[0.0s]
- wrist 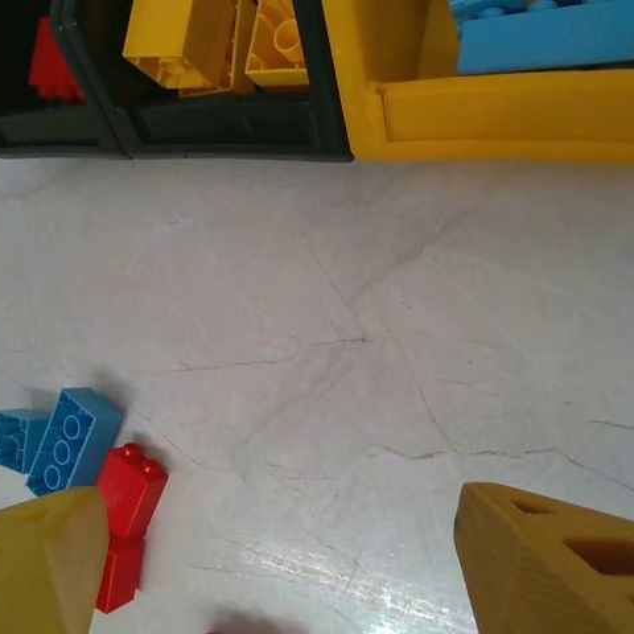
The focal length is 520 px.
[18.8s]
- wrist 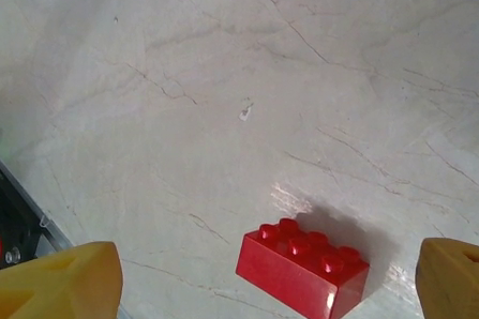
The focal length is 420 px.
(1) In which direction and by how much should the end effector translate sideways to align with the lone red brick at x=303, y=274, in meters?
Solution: 0.015 meters right
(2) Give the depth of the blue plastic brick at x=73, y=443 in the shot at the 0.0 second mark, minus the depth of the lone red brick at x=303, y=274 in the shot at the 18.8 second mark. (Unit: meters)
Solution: 0.118 meters
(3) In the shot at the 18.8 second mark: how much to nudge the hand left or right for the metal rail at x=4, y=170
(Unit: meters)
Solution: 0.247 meters left
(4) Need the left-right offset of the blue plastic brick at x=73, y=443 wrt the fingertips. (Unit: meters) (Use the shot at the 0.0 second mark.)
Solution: 0.112 meters left
